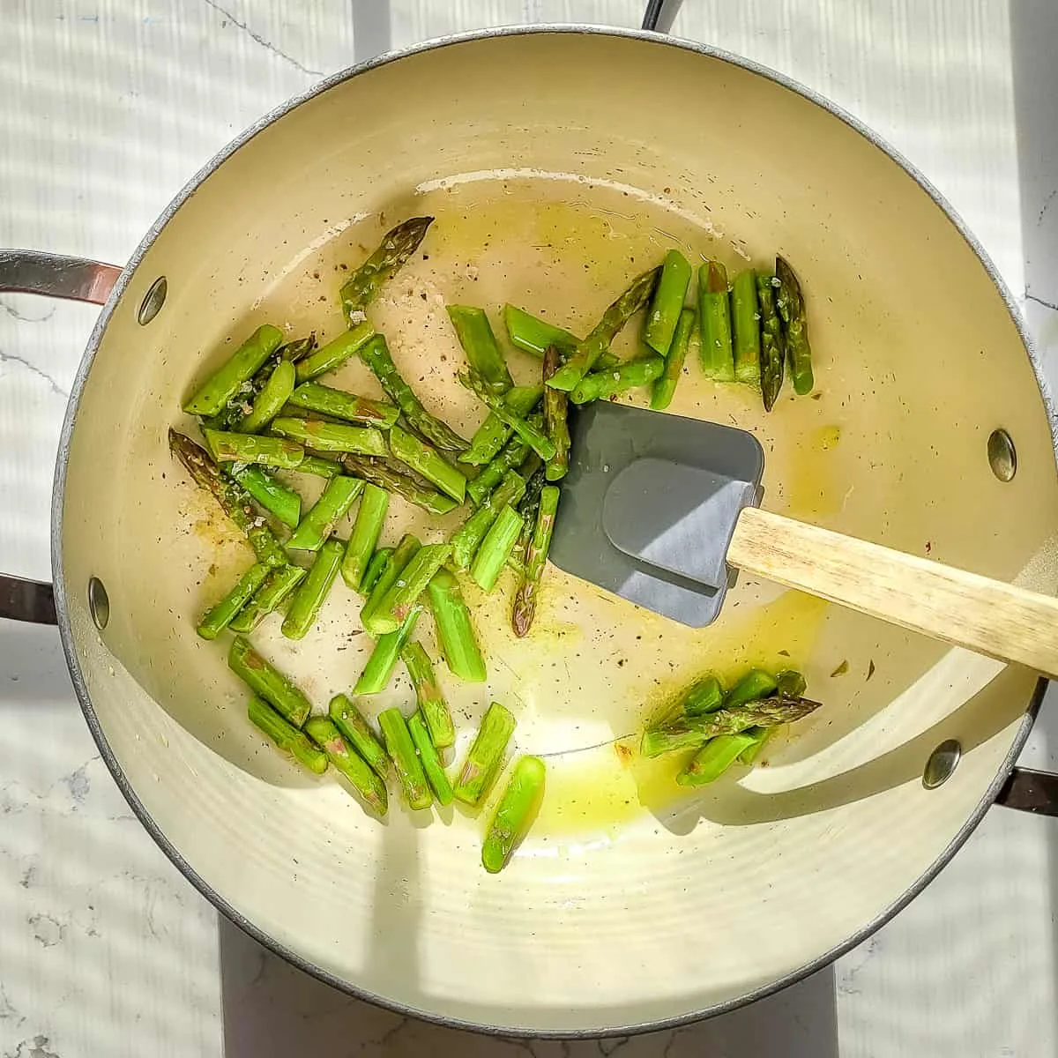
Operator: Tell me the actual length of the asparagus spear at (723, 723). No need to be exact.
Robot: 51 mm
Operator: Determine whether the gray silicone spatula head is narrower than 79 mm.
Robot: yes
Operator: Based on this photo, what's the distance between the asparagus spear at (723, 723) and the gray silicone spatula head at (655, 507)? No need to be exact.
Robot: 67 mm
